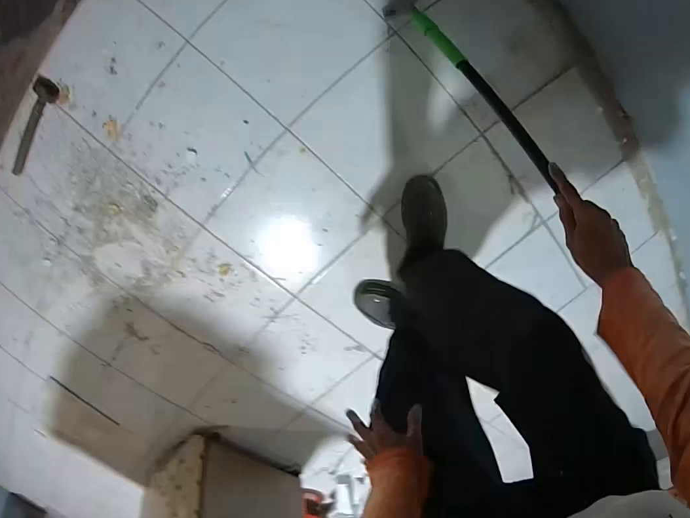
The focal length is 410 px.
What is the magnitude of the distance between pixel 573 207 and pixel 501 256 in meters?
0.520

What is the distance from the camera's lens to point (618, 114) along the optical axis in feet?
2.585

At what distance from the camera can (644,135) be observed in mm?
788

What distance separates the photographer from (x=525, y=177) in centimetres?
89.2

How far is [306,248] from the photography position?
96.8 cm

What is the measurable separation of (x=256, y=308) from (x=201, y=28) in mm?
696

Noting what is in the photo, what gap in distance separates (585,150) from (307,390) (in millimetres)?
1054

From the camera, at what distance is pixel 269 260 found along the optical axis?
98.1 centimetres

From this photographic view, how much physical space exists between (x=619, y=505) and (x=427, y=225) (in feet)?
2.393

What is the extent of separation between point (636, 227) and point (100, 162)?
1425 mm

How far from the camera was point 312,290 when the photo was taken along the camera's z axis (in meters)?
1.032

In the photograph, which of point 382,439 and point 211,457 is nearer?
point 382,439

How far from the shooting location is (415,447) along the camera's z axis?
55.2cm

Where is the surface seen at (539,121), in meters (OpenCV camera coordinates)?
(0.441, -0.339, 0.834)

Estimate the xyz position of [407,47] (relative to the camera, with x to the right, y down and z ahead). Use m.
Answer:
(0.111, -0.443, 0.753)

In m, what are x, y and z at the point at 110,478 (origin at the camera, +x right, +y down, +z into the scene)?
(-1.116, 0.921, 1.413)

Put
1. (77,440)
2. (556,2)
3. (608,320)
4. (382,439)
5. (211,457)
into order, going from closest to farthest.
(608,320) → (382,439) → (556,2) → (211,457) → (77,440)

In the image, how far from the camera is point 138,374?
111.8cm

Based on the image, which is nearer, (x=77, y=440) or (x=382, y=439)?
(x=382, y=439)

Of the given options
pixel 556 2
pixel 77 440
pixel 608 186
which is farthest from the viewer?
pixel 77 440

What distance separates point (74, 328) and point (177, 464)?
57.4 cm

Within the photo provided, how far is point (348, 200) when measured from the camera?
914mm

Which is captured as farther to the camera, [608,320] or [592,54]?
[592,54]
